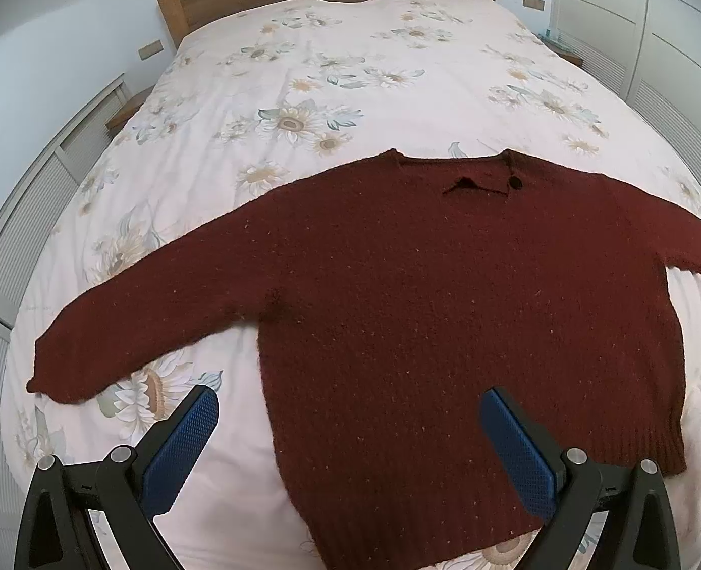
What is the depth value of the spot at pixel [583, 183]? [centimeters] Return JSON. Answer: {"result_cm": 33.9}
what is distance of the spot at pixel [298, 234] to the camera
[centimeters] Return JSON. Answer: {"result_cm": 32.8}
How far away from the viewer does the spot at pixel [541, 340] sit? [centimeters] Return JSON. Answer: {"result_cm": 24.2}
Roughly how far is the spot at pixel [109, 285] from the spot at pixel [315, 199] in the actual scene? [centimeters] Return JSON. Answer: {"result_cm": 29.4}
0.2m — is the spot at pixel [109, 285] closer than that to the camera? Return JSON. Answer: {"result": false}
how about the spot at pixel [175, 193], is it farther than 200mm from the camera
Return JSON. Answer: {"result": true}
